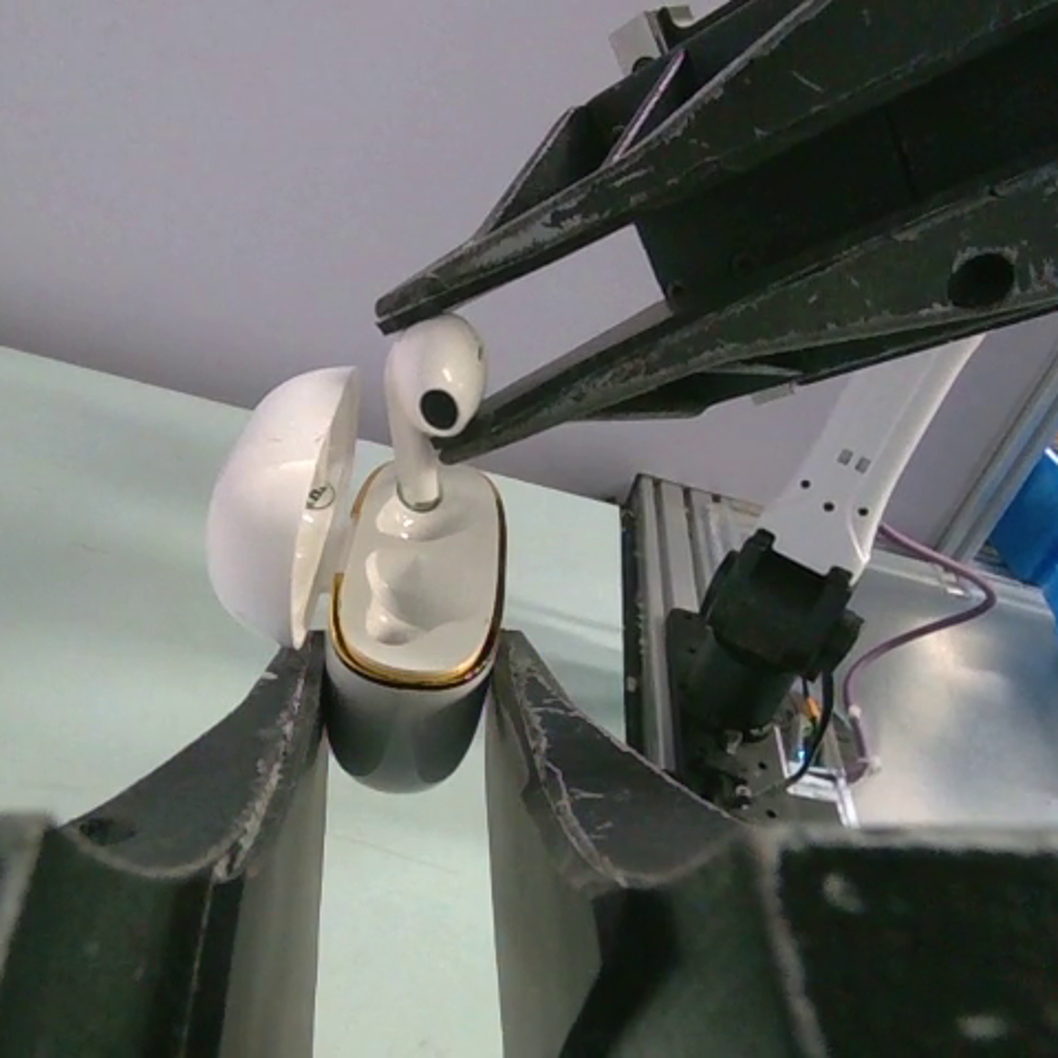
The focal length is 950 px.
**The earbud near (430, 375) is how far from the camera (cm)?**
13.3 cm.

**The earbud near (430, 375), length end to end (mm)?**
27 mm.

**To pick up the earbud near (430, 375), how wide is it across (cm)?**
1.2 cm.

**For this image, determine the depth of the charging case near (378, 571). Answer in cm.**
12.7 cm.

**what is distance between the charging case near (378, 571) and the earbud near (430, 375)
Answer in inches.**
1.1 in.

